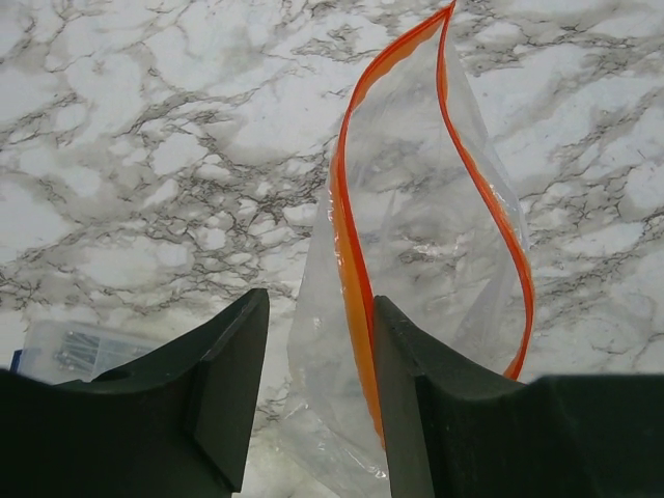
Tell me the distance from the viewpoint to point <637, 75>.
39.0 centimetres.
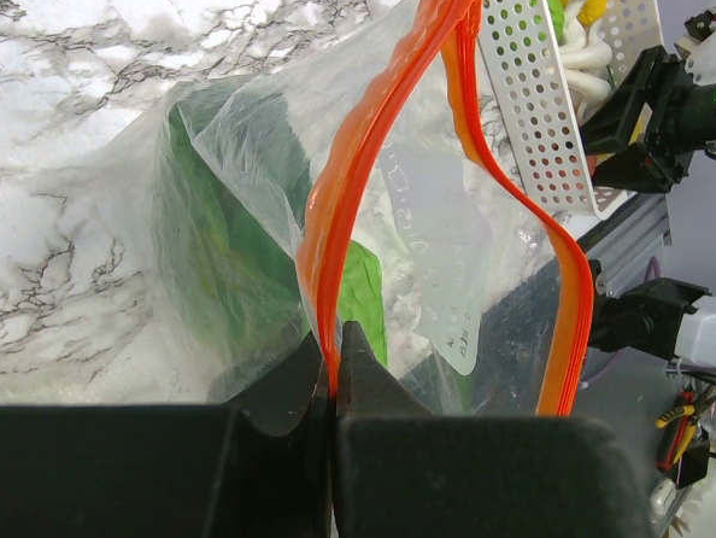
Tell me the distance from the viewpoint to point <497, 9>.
43.6 centimetres.
